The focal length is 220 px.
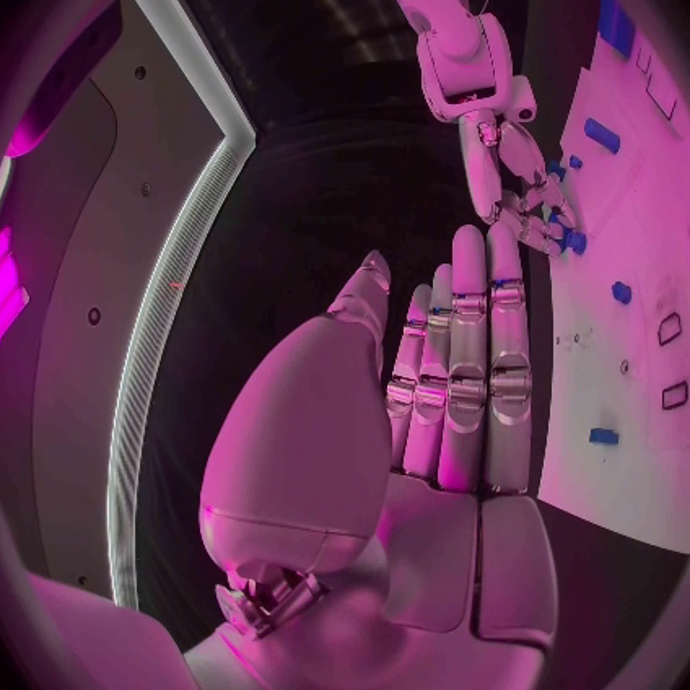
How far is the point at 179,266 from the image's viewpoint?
120.6cm

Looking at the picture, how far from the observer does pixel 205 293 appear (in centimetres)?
114.0

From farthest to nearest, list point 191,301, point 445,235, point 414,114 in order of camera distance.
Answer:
point 191,301 → point 414,114 → point 445,235

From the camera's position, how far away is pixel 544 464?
181 millimetres

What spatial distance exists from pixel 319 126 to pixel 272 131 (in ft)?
1.91

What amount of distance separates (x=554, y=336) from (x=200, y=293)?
1514 mm

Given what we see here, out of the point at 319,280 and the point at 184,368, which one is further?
the point at 184,368

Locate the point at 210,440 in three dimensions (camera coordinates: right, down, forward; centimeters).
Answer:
(-62.5, 35.0, 88.2)

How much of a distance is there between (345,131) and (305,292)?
0.86 m

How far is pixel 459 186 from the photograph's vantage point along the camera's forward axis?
0.70 metres

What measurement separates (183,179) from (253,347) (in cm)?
120.1

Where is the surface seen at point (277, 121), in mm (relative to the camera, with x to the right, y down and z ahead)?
(-572, -1437, 1384)

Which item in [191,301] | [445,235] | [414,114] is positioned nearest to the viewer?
[445,235]

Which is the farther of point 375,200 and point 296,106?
point 296,106

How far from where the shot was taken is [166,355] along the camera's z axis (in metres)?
1.19

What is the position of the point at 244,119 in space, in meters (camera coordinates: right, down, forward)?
(-0.870, -1.499, 1.373)

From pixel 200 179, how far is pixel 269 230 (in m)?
0.81

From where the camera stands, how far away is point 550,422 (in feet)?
0.62

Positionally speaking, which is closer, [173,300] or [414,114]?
[414,114]

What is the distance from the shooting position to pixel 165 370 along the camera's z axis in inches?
45.65

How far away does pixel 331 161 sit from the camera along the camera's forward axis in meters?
1.01

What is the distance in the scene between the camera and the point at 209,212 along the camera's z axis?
1.30m

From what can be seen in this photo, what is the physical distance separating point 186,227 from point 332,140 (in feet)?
3.48
